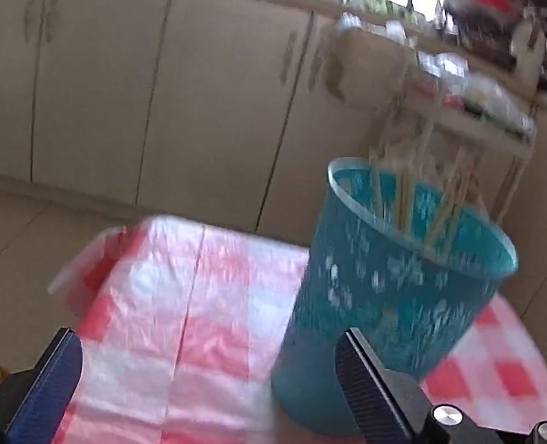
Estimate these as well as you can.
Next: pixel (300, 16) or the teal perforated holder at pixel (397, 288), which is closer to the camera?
the teal perforated holder at pixel (397, 288)
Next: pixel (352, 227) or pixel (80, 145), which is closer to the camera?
pixel (352, 227)
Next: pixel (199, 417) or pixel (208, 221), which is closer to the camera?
pixel (199, 417)
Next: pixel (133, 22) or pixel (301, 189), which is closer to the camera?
pixel (133, 22)
